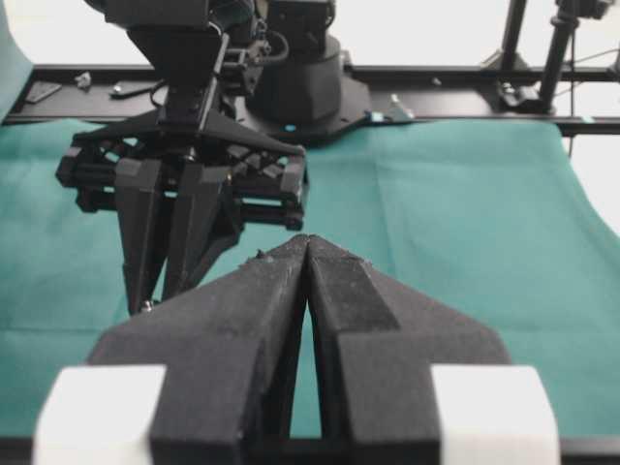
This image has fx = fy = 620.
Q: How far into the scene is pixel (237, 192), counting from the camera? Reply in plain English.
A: It's roughly 31.0cm from the lens.
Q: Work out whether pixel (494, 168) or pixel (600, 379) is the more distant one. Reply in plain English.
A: Pixel (494, 168), by depth.
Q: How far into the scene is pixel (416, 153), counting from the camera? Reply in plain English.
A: I'd estimate 63.9cm.
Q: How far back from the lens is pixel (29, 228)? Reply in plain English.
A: About 53.5cm from the camera.
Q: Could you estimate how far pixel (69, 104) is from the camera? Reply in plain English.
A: The depth is 71.1cm.
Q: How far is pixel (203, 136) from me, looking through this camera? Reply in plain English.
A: 30.7cm.
